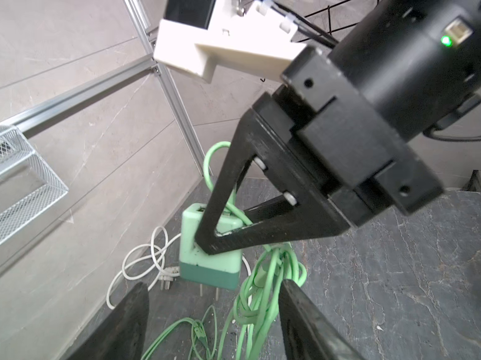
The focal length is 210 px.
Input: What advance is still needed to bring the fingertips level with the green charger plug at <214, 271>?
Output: 33 mm
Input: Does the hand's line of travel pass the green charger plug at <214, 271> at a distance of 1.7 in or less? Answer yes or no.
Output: yes
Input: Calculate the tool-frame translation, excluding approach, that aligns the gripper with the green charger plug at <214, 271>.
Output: 2 mm right, then 23 mm down
